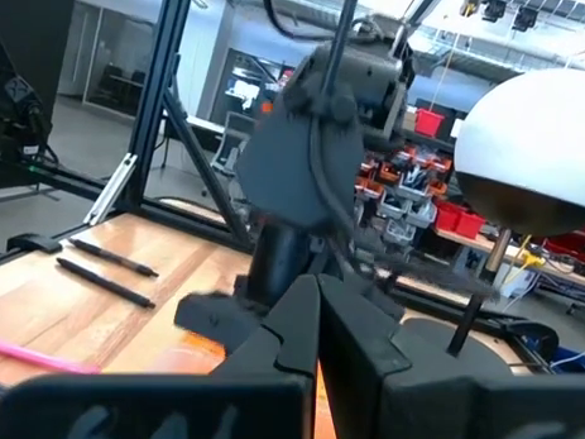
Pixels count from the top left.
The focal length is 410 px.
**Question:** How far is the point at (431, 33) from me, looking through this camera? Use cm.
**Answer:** Its depth is about 446.3 centimetres.

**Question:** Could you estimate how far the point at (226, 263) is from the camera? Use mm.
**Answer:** The point at (226, 263) sits about 678 millimetres away.

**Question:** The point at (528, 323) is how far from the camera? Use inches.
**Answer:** The camera is 29.6 inches from the point at (528, 323).

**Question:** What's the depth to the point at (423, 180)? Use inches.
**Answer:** Somewhere near 97.2 inches.

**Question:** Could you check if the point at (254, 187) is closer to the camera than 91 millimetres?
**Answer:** No

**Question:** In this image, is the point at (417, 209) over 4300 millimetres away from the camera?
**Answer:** No

